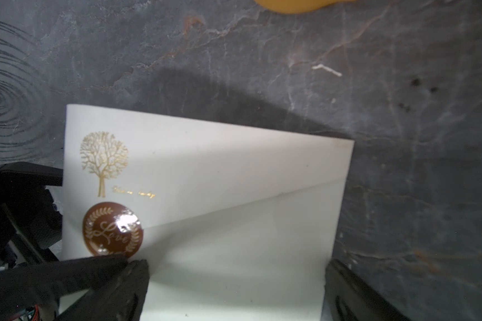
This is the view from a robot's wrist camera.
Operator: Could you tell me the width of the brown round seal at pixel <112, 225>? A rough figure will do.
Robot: 30 millimeters
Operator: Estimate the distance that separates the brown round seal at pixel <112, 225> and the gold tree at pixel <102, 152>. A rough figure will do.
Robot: 35 millimeters
